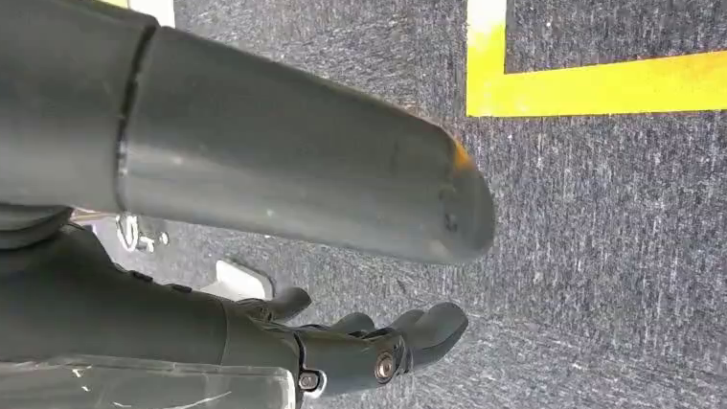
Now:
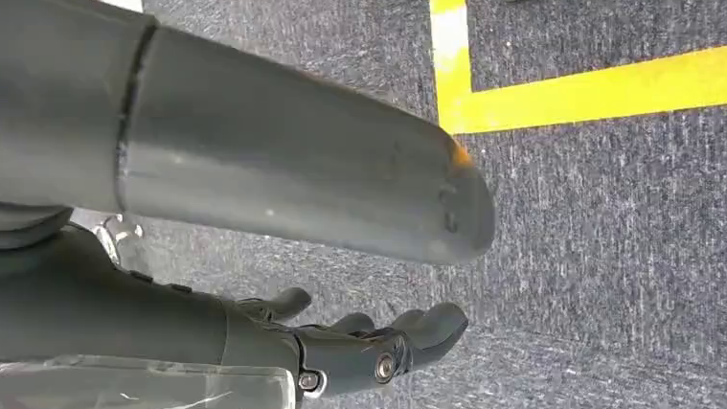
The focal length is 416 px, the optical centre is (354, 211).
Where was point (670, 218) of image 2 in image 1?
[701, 223]
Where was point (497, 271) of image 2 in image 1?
[512, 260]
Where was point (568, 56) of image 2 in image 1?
[612, 43]
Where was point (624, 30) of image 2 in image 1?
[678, 17]
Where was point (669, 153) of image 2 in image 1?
[709, 155]
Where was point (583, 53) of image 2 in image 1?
[629, 40]
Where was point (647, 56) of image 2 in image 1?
[699, 47]
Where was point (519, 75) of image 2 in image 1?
[556, 59]
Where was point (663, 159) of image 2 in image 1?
[702, 161]
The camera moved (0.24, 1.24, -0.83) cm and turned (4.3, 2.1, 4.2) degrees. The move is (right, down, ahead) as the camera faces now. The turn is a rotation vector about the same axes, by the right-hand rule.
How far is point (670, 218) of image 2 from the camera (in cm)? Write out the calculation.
Match in image 1: (701, 223)
Lens distortion: small
With the camera's turn undone = (701, 223) rotated by (-4.3, -2.1, -4.2) degrees = (678, 229)
Disparity in y = 229 − 218 = 11 px
Pixels from centre = 229 − 211 = 18 px
Depth = (focal length × move down − pixels from centre × move ahead) ÷ disparity = (416 × 1.24 − 18 × (-0.83)) ÷ 11 = (515.84 − (-14.94)) ÷ 11 = 530.78 ÷ 11 = 48.3 cm
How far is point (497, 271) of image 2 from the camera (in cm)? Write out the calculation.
Match in image 1: (512, 260)
Lens distortion: small
With the camera's turn undone = (512, 260) rotated by (-4.3, -2.1, -4.2) degrees = (501, 280)
Disparity in y = 280 − 271 = 9 px, too small to triangulate
Depth ≈ 65.2 cm
